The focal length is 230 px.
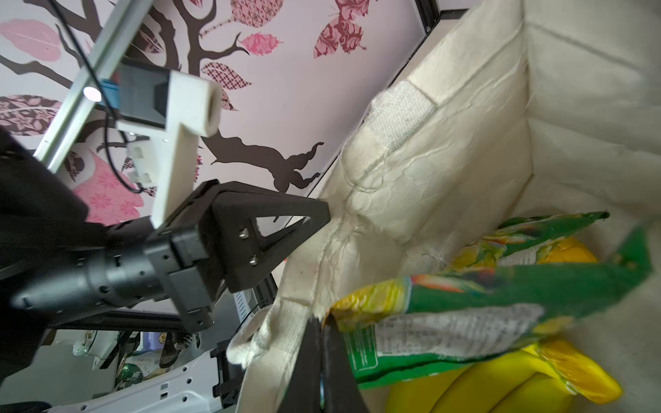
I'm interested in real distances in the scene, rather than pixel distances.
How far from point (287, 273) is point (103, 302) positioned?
122 mm

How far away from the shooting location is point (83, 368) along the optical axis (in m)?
0.97

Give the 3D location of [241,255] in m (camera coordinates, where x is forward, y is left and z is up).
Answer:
(0.167, 0.057, -0.040)

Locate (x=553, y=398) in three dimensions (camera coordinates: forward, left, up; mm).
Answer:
(202, -203, -165)

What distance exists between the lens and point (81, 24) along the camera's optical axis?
0.33 m

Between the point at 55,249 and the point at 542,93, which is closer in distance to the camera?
the point at 55,249

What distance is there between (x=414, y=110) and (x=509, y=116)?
0.10 metres

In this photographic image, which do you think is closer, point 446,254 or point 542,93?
point 542,93

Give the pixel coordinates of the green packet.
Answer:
[465,314]

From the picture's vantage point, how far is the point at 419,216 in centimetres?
24.0

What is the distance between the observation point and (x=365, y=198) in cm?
19.9

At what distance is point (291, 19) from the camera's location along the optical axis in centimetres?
45.8

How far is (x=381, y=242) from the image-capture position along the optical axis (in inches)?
9.38

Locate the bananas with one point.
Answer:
(450, 390)

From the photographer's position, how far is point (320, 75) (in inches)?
21.21

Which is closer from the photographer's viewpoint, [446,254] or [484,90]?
[484,90]

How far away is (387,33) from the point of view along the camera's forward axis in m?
0.57

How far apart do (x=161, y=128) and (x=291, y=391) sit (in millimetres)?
141

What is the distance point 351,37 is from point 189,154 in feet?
1.70
